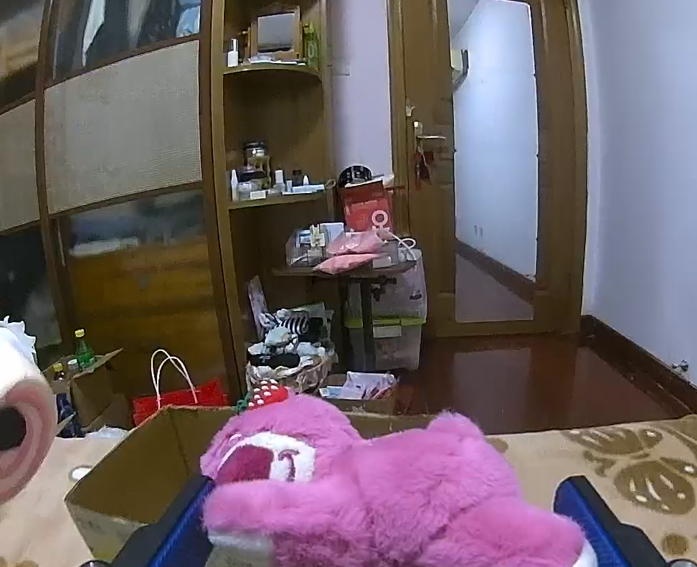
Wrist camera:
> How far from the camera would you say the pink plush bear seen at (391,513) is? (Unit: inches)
~3.3 inches
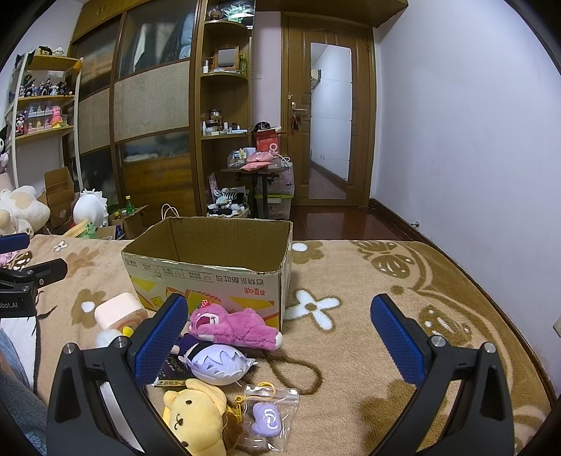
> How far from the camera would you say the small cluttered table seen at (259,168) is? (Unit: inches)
~46.7 inches
